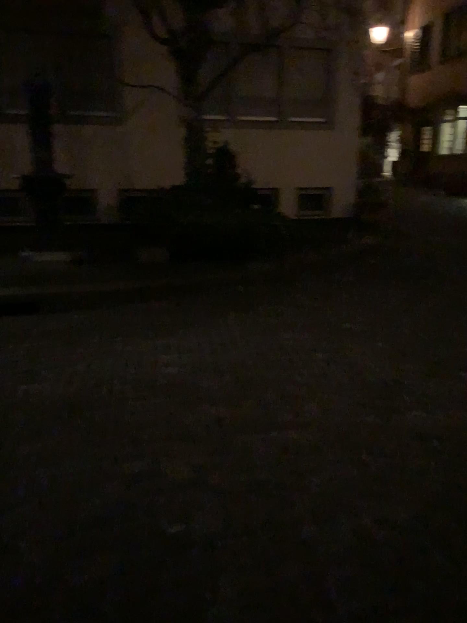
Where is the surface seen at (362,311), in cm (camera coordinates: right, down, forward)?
(117, 6, 464)

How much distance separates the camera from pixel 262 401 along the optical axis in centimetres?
295

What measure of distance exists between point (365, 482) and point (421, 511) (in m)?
0.26

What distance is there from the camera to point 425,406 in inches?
115

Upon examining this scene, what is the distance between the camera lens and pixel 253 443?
252 cm

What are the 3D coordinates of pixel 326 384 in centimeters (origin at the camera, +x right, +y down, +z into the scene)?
(57, 49, 318)

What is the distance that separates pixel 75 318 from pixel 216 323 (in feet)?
4.04

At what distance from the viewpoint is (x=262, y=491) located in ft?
7.06

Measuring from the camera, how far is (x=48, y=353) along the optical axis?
366 cm

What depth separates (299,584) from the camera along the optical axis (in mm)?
1688

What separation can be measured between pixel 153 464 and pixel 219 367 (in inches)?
46.1

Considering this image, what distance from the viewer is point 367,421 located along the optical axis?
2.74 meters

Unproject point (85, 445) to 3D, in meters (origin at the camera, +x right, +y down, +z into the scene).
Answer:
(-0.71, 0.67, 2.47)

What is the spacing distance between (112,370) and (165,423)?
2.72 feet

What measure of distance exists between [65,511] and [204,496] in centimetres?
54

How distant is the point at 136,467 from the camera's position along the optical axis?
2.31 metres

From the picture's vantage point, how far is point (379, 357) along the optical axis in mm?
3590
